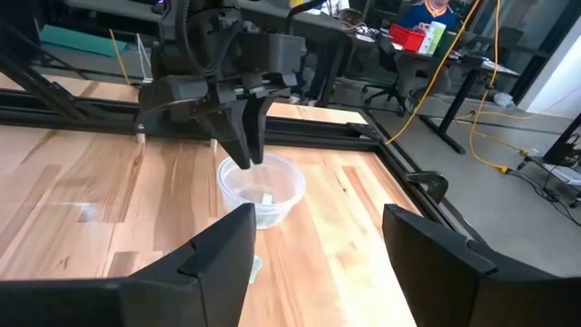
- If I wanted my jaws lined up with the bin at x=261, y=185, how far would I slide sideways in cm?
- left by 5.7 centimeters
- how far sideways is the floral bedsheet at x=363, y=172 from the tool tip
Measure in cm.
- no floral bedsheet in this image
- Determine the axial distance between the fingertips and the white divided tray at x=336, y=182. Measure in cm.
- no white divided tray in view
